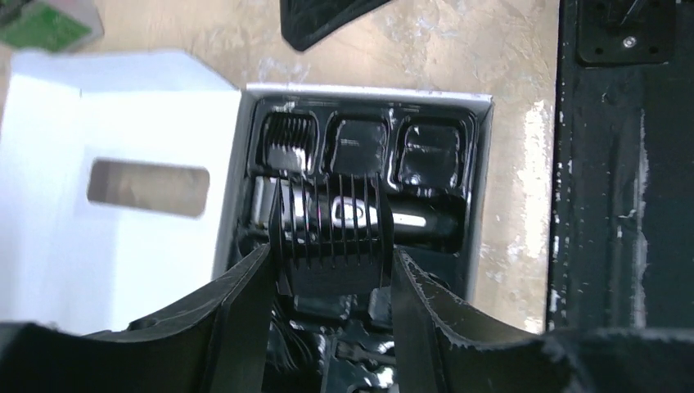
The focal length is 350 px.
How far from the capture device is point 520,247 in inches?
12.07

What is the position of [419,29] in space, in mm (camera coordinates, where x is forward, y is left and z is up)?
(343, -66, 166)

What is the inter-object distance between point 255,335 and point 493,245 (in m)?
0.26

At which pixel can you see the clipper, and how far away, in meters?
(410,219), 0.281 meters

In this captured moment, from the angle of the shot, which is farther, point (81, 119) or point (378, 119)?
point (81, 119)

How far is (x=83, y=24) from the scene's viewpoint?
0.40m

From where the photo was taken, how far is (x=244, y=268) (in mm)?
115

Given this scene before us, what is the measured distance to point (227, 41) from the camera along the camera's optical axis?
38.3cm

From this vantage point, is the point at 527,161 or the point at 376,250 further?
the point at 527,161

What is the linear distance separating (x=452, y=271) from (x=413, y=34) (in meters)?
0.23

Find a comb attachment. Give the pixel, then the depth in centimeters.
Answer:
[331,233], 13.1 centimeters

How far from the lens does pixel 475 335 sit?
0.07 metres

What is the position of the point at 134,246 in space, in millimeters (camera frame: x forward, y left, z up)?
(323, 202, -43)

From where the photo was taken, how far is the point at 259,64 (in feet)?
1.22

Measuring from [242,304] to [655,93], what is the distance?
365 millimetres

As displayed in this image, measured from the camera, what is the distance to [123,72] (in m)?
0.31

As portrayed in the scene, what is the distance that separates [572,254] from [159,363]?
12.83 inches

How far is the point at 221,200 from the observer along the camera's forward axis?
0.30 meters

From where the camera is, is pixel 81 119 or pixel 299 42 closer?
pixel 299 42
